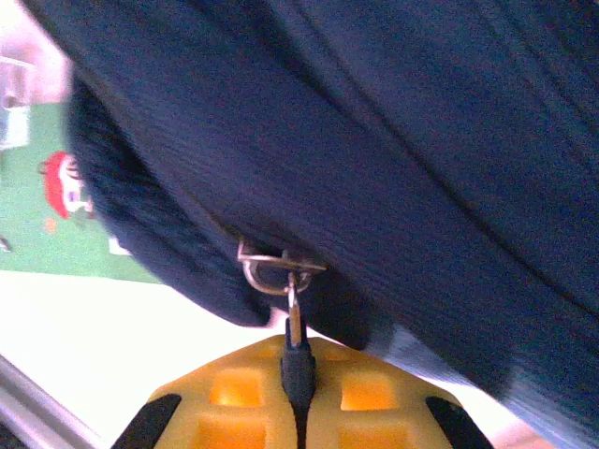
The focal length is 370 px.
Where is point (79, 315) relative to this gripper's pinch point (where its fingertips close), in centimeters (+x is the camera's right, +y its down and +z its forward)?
(-12.8, 1.9, 11.7)

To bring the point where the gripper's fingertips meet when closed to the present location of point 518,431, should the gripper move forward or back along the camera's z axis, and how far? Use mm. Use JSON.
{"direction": "forward", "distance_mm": 37}

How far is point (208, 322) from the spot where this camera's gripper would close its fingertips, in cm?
9.6

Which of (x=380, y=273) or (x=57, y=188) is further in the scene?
(x=57, y=188)

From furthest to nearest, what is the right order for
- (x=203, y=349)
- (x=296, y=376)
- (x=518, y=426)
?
(x=203, y=349), (x=518, y=426), (x=296, y=376)

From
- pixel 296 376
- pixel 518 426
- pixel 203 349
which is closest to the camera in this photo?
pixel 296 376

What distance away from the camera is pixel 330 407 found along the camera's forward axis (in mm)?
60

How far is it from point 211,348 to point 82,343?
3.53 inches

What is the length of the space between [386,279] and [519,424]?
0.10 metres

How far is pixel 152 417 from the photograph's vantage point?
0.06 metres

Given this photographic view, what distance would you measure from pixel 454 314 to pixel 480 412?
0.08m

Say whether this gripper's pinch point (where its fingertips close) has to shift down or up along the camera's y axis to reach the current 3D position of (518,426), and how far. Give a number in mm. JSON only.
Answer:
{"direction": "down", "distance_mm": 39}

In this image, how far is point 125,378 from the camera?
7.90 inches

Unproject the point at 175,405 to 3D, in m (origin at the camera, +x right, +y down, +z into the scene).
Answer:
(-0.020, 0.030, 0.060)

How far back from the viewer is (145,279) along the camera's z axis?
17.2cm

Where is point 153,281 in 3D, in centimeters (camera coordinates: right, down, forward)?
(-6.7, 2.6, 17.0)

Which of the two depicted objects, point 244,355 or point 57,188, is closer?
point 244,355

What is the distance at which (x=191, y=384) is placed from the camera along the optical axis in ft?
0.22

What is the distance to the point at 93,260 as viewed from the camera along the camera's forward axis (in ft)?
0.60

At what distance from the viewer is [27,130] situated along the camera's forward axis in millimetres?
196

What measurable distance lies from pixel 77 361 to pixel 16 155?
0.12 m

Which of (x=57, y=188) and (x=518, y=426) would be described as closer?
(x=518, y=426)

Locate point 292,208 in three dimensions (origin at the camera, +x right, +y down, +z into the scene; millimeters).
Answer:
(-1, -4, 84)

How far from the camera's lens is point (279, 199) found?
84mm

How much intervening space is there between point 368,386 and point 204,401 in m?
0.03

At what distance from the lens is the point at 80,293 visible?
21.0 centimetres

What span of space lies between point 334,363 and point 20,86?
0.25 metres
